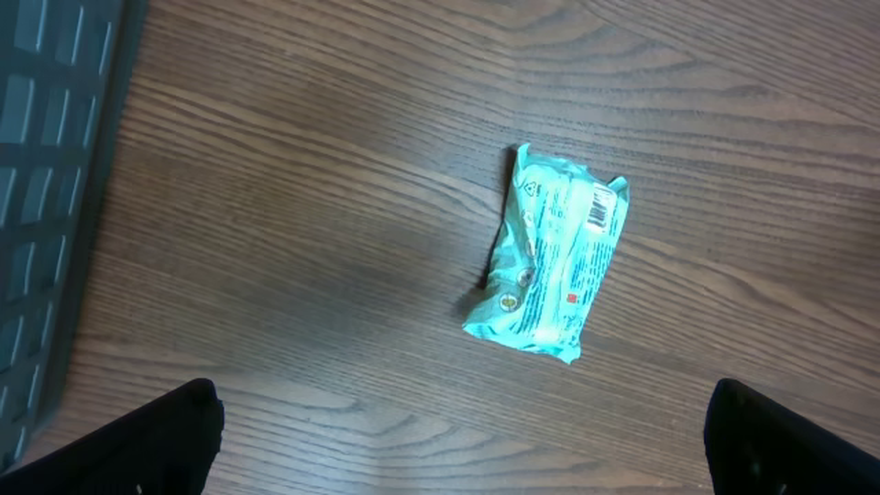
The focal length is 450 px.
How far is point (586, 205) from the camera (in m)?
0.271
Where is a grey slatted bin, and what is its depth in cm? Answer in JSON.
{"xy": [69, 39], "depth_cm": 18.9}
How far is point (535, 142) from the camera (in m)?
0.287
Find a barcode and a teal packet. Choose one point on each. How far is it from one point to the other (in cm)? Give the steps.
Barcode: pixel (602, 194), depth ≈ 27.3 cm
Teal packet: pixel (567, 208), depth ≈ 26.9 cm
Difference across the image ≈ 2.5 cm
Depth difference = 27.3 − 26.9 = 0.4 cm
Total distance = √(difference across the image² + depth difference²) = √(2.5² + 0.4²) = 2.5 cm
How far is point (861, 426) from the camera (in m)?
0.338
